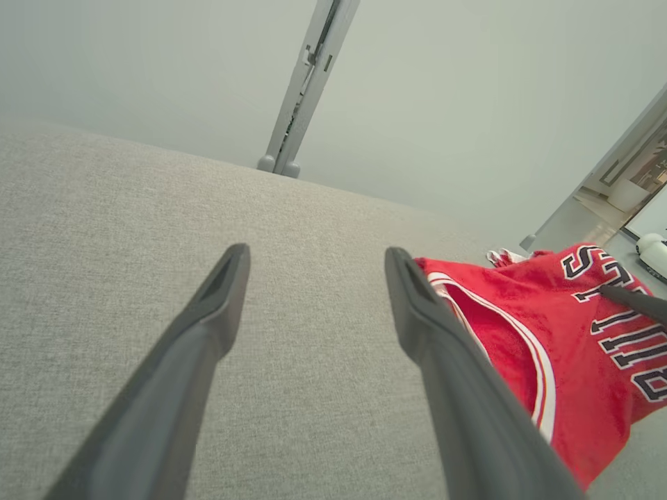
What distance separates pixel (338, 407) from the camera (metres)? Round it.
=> 0.23 m.
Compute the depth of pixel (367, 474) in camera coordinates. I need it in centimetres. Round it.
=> 21 cm.
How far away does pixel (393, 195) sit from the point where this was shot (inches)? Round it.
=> 40 in.
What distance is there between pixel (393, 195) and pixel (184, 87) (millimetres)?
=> 624 mm.
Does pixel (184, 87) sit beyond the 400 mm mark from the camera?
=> Yes.
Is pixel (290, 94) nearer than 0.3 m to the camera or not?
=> No.
